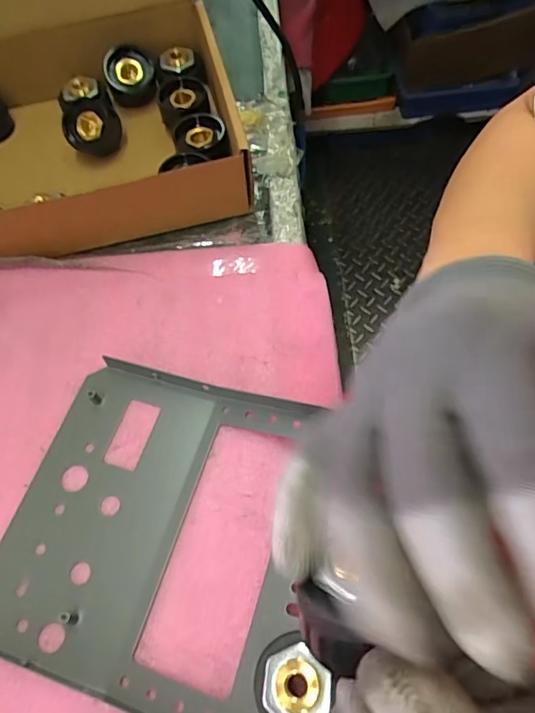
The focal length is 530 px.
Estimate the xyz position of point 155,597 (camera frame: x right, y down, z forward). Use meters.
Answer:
(-0.054, 0.117, 0.258)

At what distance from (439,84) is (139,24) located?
118.8cm

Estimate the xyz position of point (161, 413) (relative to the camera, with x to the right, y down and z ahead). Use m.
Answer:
(-0.060, 0.032, 0.302)

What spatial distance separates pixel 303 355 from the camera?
31.4cm

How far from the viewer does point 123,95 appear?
42.7cm

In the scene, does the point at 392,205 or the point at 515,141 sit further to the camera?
the point at 392,205

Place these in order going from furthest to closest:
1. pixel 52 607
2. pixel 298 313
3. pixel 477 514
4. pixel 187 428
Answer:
pixel 298 313
pixel 187 428
pixel 52 607
pixel 477 514

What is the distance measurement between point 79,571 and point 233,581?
0.08m

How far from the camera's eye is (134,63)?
41.5 cm

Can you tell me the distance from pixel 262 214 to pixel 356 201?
3.739 ft

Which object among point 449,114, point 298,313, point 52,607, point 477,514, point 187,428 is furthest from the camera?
point 449,114

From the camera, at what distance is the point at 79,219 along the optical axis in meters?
0.34

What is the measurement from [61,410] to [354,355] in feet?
3.05

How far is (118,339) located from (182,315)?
0.04 metres

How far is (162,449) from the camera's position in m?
0.29

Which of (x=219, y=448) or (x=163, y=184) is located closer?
(x=219, y=448)

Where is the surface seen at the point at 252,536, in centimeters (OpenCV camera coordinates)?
(-0.7, 9.1, 26.7)

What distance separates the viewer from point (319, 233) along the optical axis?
4.496 ft

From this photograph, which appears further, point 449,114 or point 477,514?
point 449,114

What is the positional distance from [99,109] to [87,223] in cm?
10.5

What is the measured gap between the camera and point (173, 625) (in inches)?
9.89

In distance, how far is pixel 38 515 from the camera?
0.28 metres

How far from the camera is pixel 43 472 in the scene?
0.952 feet
